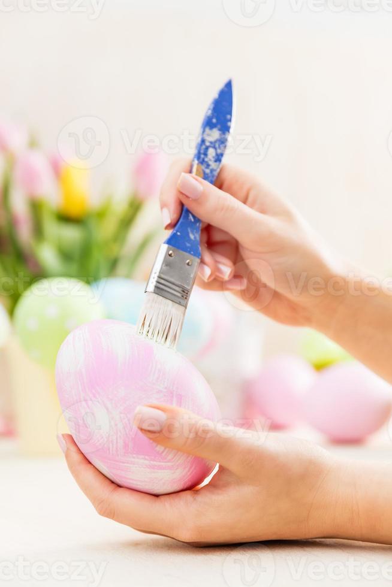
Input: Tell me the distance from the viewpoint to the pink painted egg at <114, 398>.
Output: 60.1cm.
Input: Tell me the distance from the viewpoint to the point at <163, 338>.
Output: 63.8cm.
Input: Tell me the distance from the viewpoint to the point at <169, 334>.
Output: 64.1cm.
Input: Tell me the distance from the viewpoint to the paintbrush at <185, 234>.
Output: 67.8cm.
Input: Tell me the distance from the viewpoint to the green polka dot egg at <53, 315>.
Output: 88.2cm.
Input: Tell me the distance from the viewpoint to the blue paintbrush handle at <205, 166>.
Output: 70.8cm.
